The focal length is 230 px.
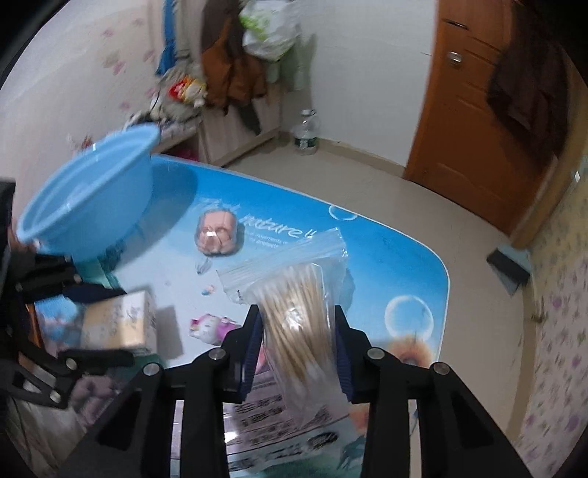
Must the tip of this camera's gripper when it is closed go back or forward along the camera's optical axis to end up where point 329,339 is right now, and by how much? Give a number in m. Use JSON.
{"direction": "back", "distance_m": 0.027}

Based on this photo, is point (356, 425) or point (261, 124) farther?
point (261, 124)

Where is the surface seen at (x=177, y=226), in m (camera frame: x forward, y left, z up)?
(0.221, 0.129, 0.028)

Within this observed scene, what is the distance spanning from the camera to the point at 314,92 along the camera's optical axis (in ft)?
3.83

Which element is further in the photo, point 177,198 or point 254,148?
point 254,148

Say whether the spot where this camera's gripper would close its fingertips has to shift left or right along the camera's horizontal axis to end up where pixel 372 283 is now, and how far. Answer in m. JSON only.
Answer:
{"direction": "right", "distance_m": 0.065}

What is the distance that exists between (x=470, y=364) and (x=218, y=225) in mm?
920

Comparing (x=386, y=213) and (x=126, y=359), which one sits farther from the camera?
(x=386, y=213)

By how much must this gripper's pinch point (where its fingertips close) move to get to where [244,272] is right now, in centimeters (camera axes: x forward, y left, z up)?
(0.0, 3.1, 2.5)

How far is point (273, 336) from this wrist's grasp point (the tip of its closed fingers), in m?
0.03

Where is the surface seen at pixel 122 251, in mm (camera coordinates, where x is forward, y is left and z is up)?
(196, 192, 1)

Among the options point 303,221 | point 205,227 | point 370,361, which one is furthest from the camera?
point 303,221

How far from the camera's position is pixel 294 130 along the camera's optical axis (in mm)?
1354

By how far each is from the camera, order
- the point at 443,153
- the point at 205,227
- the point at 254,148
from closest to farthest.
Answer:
the point at 205,227 → the point at 443,153 → the point at 254,148

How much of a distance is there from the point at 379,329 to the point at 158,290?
7.36 inches

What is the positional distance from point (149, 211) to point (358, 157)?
137.4 cm

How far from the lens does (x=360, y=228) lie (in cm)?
22.6

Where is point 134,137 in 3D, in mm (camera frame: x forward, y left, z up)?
(250, 250, 178)

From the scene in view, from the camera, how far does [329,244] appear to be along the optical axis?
0.14 meters

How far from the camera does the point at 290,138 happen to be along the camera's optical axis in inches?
58.98

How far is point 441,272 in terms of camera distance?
19.2cm

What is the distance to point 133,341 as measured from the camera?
105 mm

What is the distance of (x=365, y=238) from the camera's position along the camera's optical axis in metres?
0.22

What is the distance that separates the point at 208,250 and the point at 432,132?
1304 millimetres

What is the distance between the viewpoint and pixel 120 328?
108mm

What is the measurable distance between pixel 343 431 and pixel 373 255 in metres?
0.15
